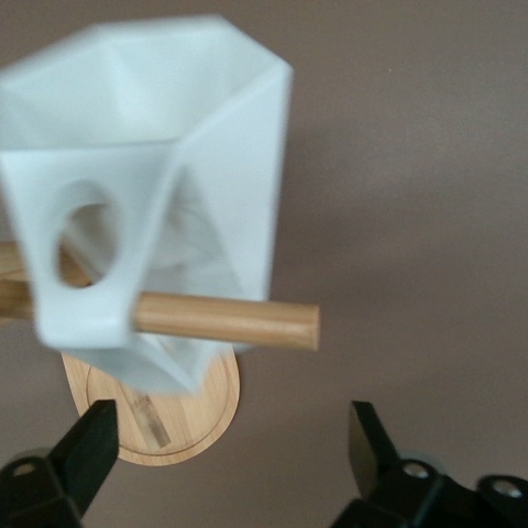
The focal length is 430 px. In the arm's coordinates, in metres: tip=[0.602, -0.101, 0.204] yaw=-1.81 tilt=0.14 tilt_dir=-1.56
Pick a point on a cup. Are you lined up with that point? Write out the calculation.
Cup: at (141, 166)
Where the gripper would land: (214, 328)
Error right in the image ≈ -0.024 m
Error up in the image ≈ 0.091 m
Image right, in the arm's axes = (cos(yaw), sin(yaw)) = (cos(-1.81), sin(-1.81)) = (-0.237, -0.972)
Image up, in the arm's axes = (-sin(yaw), cos(yaw)) = (0.972, -0.237)
Move = error right × image right + error up × image up = -0.024 × (-0.237, -0.972) + 0.091 × (0.972, -0.237) = (0.094, 0.002) m
Goal = tip + move = (0.602, -0.101) + (0.094, 0.002) = (0.696, -0.099) m
Distance to move = √(0.094² + 0.002²) = 0.094 m
Lined up (within 0.02 m)? 0.094 ≥ 0.02, so no
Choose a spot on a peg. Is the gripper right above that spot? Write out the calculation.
Peg: at (222, 320)
Where the gripper would land: (214, 328)
Error right in the image ≈ -0.005 m
Error up in the image ≈ 0.054 m
Image right, in the arm's axes = (cos(yaw), sin(yaw)) = (cos(-1.81), sin(-1.81)) = (-0.237, -0.972)
Image up, in the arm's axes = (-sin(yaw), cos(yaw)) = (0.972, -0.237)
Move = error right × image right + error up × image up = -0.005 × (-0.237, -0.972) + 0.054 × (0.972, -0.237) = (0.054, -0.008) m
Goal = tip + move = (0.602, -0.101) + (0.054, -0.008) = (0.656, -0.109) m
Distance to move = √(0.054² + (-0.008)²) = 0.055 m
Lined up (within 0.02 m)? 0.055 ≥ 0.02, so no
